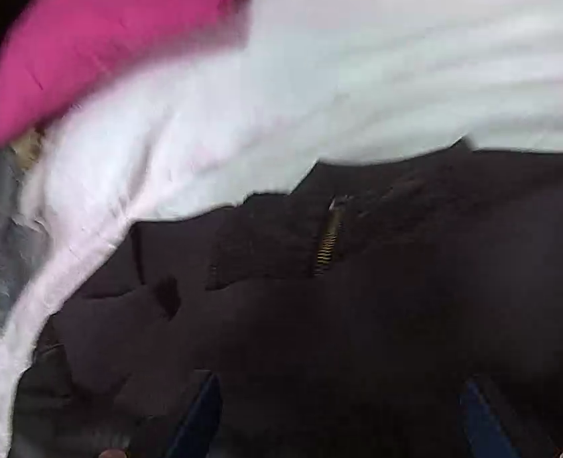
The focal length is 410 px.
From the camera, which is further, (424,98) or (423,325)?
(424,98)

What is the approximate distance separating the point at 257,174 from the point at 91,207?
24.5 cm

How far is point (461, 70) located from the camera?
26.1cm

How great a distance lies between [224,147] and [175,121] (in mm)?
62

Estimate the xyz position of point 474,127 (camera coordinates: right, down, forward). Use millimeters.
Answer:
(118, -65, 229)

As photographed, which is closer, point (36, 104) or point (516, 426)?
point (516, 426)

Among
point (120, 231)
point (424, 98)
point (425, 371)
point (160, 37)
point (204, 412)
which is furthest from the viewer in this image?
point (120, 231)

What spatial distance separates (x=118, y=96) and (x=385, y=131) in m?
0.29

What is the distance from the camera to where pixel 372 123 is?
27.7cm

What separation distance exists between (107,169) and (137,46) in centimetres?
14.1

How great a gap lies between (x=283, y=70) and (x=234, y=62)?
0.05m

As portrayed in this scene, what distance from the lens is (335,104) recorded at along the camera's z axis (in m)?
0.31

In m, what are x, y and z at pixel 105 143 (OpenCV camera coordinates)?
(-0.197, -0.096, 0.419)

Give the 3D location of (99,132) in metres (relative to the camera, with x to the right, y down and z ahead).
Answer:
(-0.208, -0.110, 0.424)

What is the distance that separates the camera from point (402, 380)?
0.14 m

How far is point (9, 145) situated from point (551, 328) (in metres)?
0.63

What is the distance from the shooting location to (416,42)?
30.4 cm

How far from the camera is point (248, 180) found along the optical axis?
1.038ft

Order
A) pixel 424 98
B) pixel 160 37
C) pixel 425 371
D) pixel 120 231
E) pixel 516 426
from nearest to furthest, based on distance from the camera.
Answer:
pixel 516 426 → pixel 425 371 → pixel 424 98 → pixel 160 37 → pixel 120 231

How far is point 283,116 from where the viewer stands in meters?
0.33

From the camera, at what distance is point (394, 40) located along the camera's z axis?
1.041 ft

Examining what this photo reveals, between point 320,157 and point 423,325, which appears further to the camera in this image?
point 320,157

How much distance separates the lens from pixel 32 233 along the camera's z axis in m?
0.53
